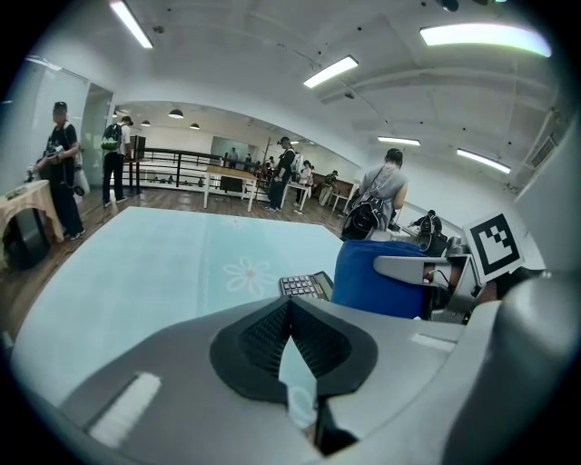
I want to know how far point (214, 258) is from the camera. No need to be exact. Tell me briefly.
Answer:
I'd say 39 cm.
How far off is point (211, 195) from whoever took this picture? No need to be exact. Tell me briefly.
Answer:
Approximately 300 cm.
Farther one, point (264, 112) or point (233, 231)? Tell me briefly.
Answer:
Point (264, 112) is further.
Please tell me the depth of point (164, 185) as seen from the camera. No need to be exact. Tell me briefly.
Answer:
I'd estimate 261 cm.
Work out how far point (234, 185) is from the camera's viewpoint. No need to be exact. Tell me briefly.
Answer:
Roughly 365 cm.
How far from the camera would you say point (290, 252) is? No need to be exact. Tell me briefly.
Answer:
54 cm, roughly.
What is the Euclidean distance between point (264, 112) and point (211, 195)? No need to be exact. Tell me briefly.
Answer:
My estimate is 246 cm.
